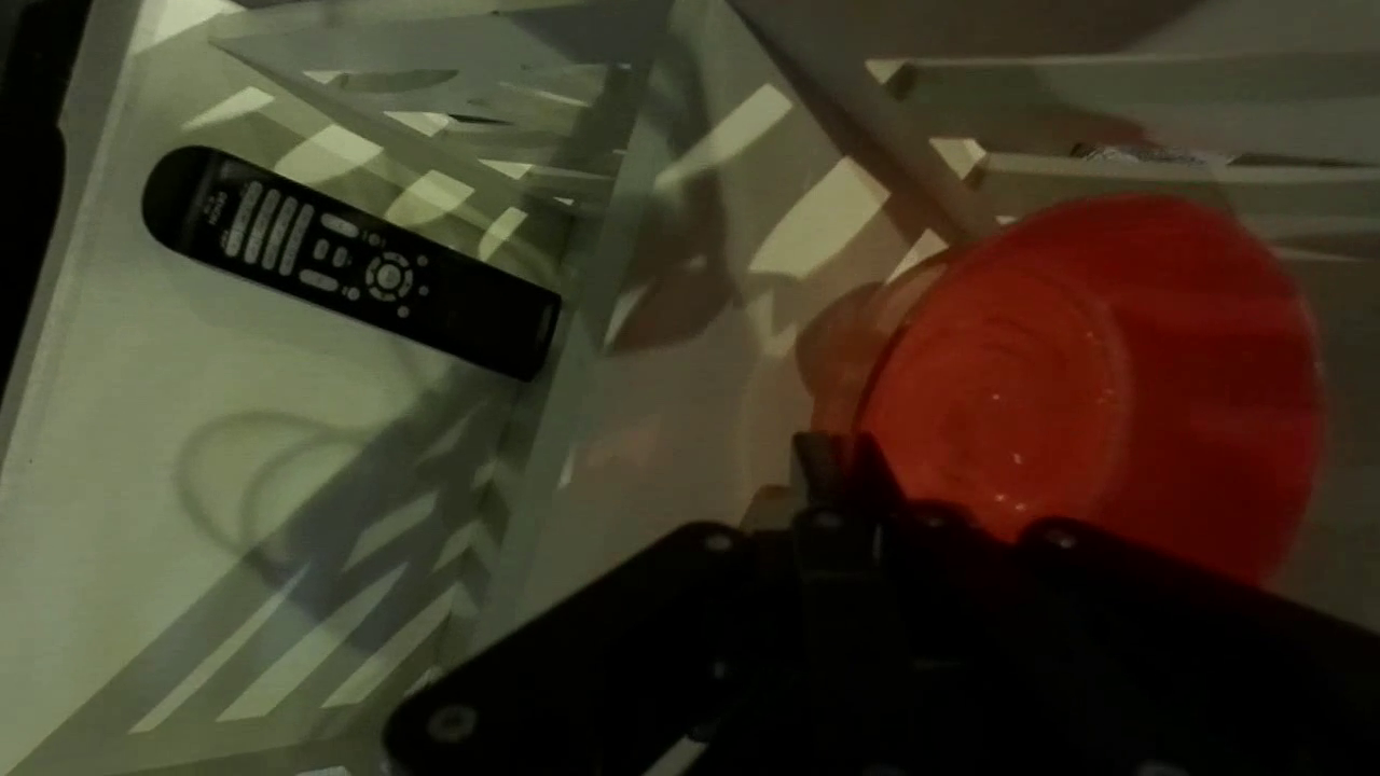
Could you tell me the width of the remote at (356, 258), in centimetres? Roughly 5.2 cm.
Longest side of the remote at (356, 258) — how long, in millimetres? Roughly 232 mm.
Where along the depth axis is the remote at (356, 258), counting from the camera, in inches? Roughly 16.0 in.
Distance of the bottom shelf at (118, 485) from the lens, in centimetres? Roughly 38.0 cm.
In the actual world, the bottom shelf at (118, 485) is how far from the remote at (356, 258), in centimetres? Roughly 15.6 cm.
